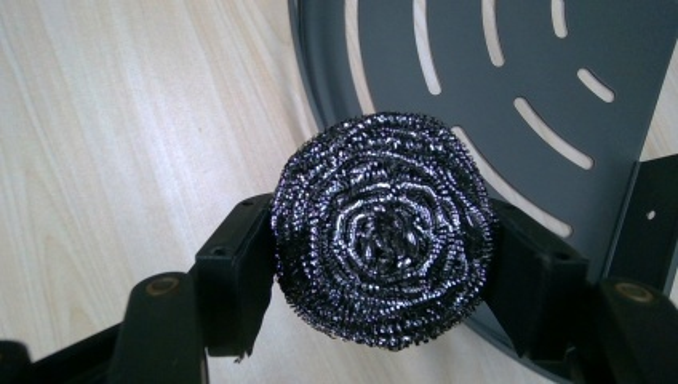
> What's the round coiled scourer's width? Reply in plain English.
About 4.9 centimeters across.
